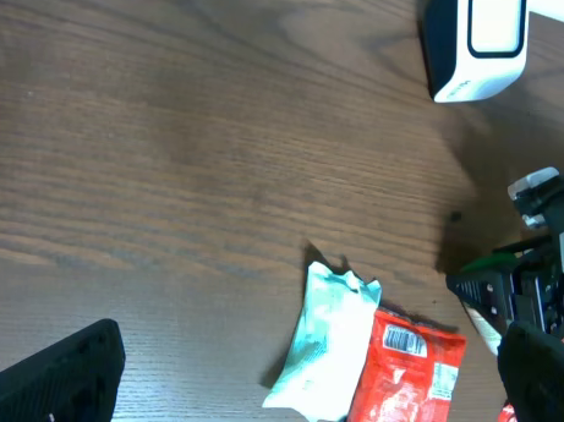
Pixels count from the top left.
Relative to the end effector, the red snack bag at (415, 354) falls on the right.
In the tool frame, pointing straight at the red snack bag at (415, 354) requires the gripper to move down.
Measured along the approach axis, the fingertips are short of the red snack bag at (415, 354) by 0.194 metres.
